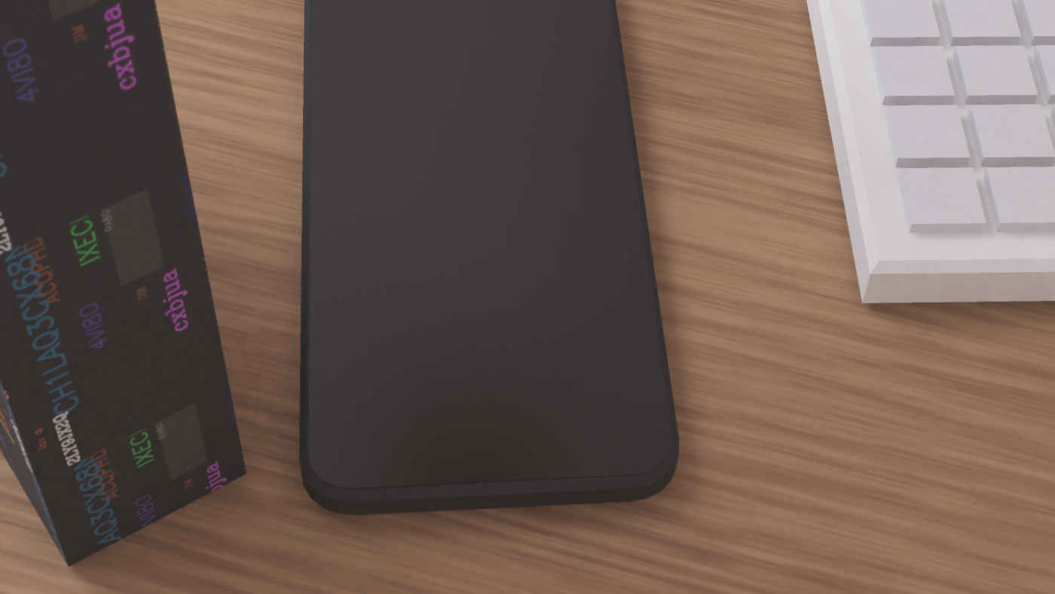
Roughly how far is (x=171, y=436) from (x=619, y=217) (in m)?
0.11

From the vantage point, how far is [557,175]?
0.40 m

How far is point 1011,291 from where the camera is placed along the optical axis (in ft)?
1.26

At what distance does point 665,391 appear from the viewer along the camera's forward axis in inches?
14.30

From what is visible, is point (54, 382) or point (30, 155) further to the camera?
point (54, 382)

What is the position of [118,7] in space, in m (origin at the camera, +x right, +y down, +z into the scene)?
(-0.058, -0.041, 0.255)

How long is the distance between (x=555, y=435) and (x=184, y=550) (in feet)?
0.25

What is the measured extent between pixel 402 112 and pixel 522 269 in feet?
0.18

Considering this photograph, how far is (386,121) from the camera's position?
16.07 inches

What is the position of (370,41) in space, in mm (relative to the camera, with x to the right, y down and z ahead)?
(-37, -61, 424)

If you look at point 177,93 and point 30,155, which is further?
point 177,93

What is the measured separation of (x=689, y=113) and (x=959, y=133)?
64 mm

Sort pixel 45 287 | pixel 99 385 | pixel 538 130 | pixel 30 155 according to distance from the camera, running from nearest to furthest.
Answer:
pixel 30 155 → pixel 45 287 → pixel 99 385 → pixel 538 130

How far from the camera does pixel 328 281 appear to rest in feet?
1.24

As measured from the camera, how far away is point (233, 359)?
0.38m

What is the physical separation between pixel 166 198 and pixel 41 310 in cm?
2.7

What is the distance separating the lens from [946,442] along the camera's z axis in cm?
36.7

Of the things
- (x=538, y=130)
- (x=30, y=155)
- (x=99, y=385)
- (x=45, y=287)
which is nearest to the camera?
(x=30, y=155)

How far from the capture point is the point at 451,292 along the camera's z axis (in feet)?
1.24

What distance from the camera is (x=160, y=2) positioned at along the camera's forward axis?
443 mm

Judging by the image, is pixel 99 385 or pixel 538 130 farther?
pixel 538 130

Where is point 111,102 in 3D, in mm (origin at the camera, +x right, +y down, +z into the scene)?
(-62, -29, 267)

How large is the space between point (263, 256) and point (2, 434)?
0.253 feet
